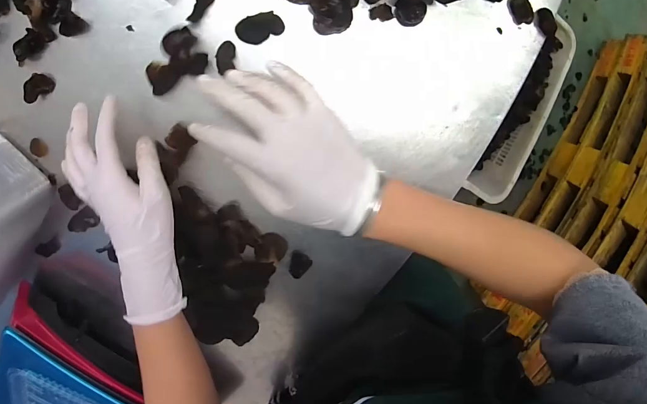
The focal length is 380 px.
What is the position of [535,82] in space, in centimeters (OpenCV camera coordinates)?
(62.7, -31.6, 94.6)

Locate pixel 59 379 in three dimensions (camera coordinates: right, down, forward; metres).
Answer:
(-0.276, 0.210, 0.316)

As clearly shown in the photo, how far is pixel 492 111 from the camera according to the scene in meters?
0.392

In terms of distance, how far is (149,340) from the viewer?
294mm

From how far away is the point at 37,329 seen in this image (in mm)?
330

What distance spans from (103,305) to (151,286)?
6.95 inches

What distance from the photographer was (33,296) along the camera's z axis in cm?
37.5

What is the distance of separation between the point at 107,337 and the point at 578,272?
0.501 metres

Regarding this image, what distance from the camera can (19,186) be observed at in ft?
0.954

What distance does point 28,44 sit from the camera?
0.920 feet

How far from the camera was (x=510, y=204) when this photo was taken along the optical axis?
56.05 inches

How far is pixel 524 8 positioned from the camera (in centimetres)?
34.6

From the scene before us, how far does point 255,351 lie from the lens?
0.451 meters

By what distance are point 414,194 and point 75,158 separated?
0.934 ft

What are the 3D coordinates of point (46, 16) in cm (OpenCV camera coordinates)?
(-27.0, -18.3, 27.3)
